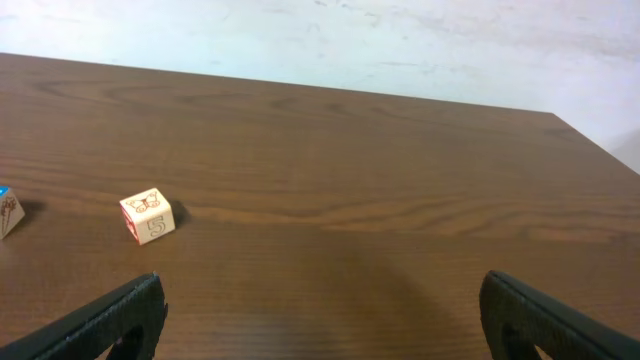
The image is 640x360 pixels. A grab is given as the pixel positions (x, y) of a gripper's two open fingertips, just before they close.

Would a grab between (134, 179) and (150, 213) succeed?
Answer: No

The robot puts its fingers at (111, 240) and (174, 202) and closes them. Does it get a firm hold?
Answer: Yes

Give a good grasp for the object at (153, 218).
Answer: [[116, 237], [179, 211]]

